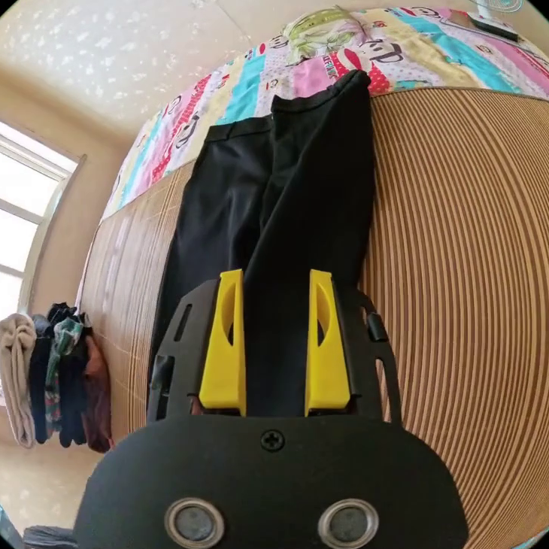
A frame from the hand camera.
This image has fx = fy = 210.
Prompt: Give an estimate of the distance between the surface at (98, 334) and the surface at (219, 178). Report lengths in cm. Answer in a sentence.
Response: The 3D distance between the surface at (98, 334) and the surface at (219, 178) comes to 66.9 cm.

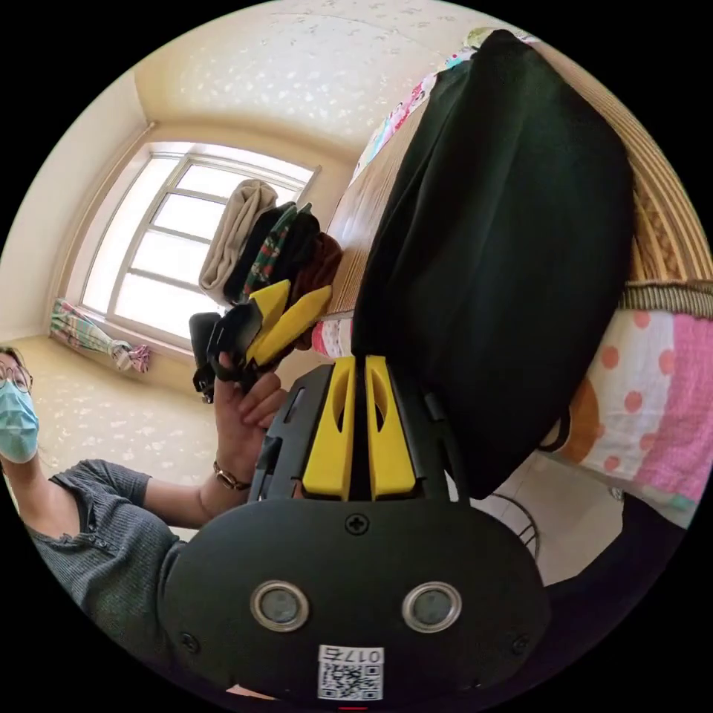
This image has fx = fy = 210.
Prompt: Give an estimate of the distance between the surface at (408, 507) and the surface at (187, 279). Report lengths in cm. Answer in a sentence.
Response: The 3D distance between the surface at (408, 507) and the surface at (187, 279) comes to 214.8 cm.

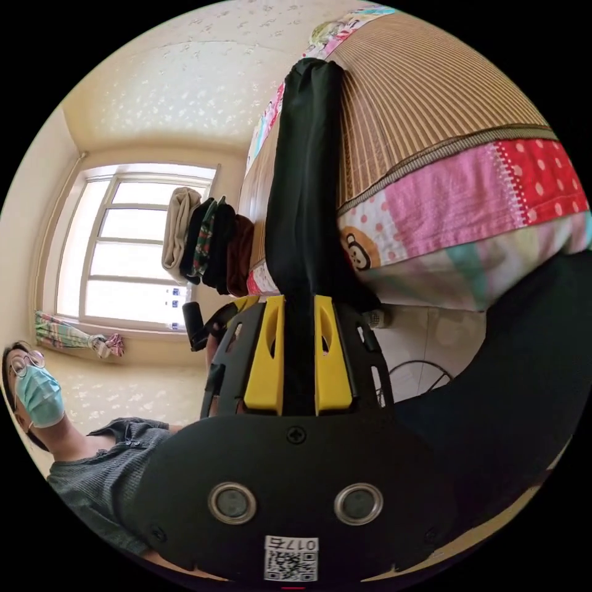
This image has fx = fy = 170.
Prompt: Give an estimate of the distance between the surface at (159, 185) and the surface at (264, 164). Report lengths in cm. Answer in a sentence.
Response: The 3D distance between the surface at (159, 185) and the surface at (264, 164) comes to 186.3 cm.

